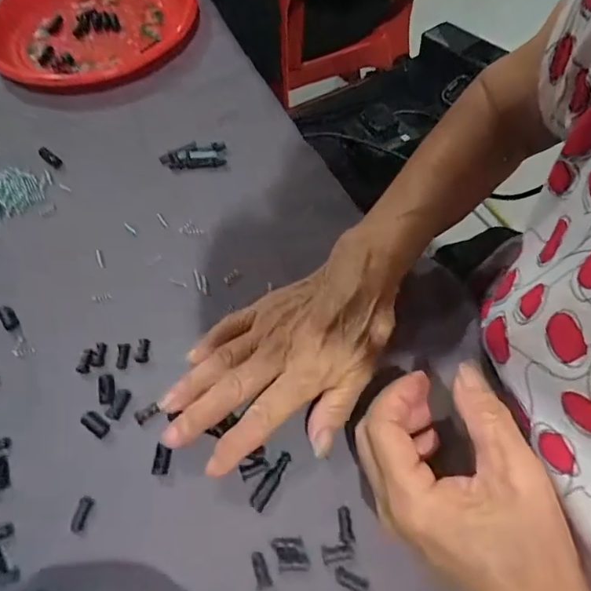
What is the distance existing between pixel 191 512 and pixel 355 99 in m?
0.564

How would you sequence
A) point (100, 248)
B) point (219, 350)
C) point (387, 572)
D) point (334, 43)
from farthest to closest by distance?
1. point (334, 43)
2. point (100, 248)
3. point (219, 350)
4. point (387, 572)

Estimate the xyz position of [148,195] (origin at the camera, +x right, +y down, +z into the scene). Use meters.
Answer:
(-0.123, -0.085, 0.394)

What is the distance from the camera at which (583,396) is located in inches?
8.74

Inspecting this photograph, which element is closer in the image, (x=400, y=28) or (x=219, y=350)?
(x=219, y=350)

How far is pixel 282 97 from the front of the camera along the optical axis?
0.796 meters

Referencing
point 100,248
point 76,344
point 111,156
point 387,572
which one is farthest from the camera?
point 111,156

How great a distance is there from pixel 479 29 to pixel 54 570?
3.291 feet

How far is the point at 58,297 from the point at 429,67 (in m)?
0.572

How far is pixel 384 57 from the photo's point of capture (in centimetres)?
81.9

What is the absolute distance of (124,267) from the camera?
36.4 cm

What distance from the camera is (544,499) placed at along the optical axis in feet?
0.683

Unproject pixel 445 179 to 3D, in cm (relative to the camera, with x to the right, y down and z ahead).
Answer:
(9.9, -7.7, 31.8)

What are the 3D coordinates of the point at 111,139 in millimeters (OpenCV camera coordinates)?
(-167, -142, 424)

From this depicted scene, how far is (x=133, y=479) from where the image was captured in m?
0.292

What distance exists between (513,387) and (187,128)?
0.332m

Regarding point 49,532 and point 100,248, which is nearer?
point 49,532

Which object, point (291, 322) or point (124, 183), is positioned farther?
point (124, 183)

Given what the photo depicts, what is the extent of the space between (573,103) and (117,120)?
14.66 inches

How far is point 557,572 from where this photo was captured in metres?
0.203

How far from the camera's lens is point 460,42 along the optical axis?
26.08 inches

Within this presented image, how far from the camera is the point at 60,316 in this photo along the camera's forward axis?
34.4 cm

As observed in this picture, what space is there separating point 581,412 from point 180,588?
22.1 centimetres
